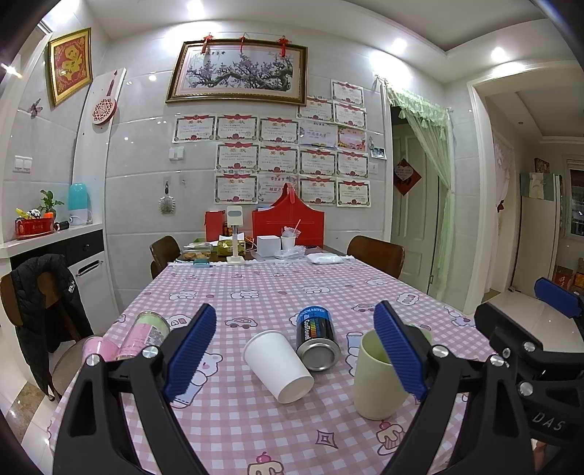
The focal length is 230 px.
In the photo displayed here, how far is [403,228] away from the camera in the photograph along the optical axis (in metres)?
2.333

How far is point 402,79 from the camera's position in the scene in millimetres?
1513

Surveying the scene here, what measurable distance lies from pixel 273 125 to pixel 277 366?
1444 mm

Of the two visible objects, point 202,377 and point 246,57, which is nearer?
point 202,377

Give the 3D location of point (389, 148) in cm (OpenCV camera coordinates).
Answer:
(77.0, -77.1, 158.4)

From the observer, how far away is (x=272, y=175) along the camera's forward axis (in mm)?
1400

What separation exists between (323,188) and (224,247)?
82.4cm

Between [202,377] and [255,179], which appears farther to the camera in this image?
[255,179]

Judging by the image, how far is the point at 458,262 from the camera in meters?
1.870

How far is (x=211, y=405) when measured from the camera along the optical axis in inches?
8.69

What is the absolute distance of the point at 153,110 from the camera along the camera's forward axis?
110.0cm

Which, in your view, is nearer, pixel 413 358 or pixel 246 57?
pixel 413 358

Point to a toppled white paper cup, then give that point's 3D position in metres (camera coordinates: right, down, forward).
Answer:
(277, 365), at (-0.020, 0.149, 0.250)

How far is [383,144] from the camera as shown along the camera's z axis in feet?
5.132

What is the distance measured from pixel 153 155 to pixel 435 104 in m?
2.528

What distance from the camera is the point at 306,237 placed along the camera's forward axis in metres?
1.308

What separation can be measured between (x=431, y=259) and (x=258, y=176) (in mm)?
1947

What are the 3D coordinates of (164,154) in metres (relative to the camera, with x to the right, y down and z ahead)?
(-0.833, -0.578, 1.193)
